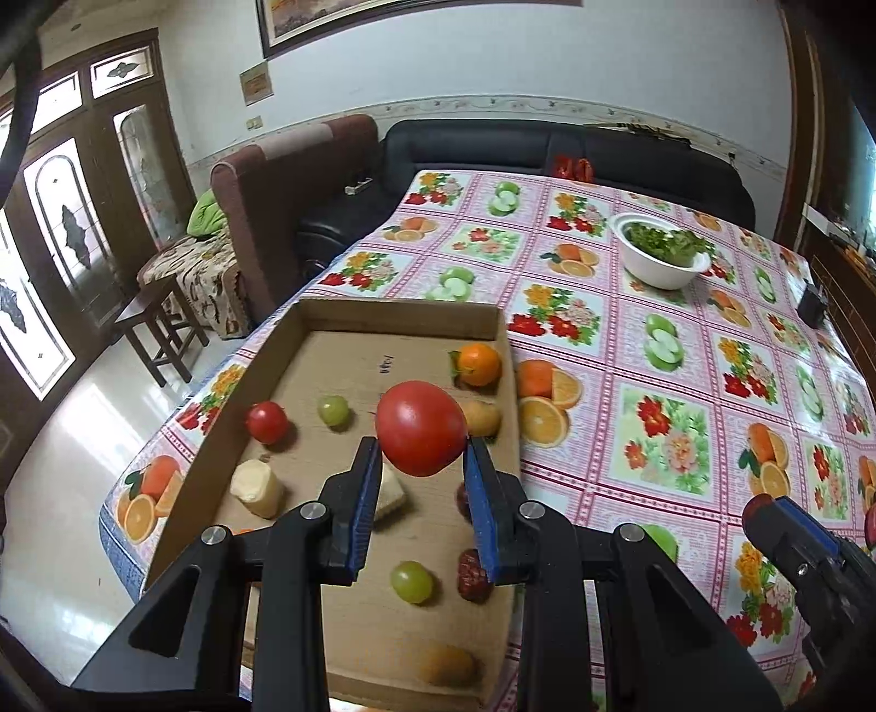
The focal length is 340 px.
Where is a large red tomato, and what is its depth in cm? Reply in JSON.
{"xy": [420, 426], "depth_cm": 10.8}
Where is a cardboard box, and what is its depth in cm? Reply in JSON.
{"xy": [400, 315], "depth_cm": 31.3}
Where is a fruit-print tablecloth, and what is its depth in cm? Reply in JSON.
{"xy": [685, 384], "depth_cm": 24.7}
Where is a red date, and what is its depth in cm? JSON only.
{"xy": [472, 575], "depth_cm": 15.1}
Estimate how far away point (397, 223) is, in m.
0.519
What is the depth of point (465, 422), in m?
0.119
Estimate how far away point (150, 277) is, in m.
1.743
